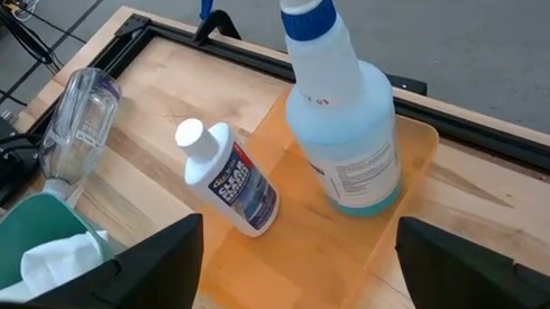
Which is further off, the spray bottle at pixel (346,133) or the orange tray at pixel (357,267)? Answer in a sentence.
Seen from the camera, of the spray bottle at pixel (346,133) and the orange tray at pixel (357,267) the further one is the orange tray.
How far is the spray bottle at pixel (346,133) from the orange tray at pixel (357,267), in millimetres? Answer in a sentence.
The Euclidean distance from the spray bottle at pixel (346,133) to the orange tray at pixel (357,267) measures 168 millimetres.
Give me the depth of pixel (121,11). Report lengths in millimetres. Answer in a sentence.
The distance between the lens and pixel (121,11) is 802 millimetres.
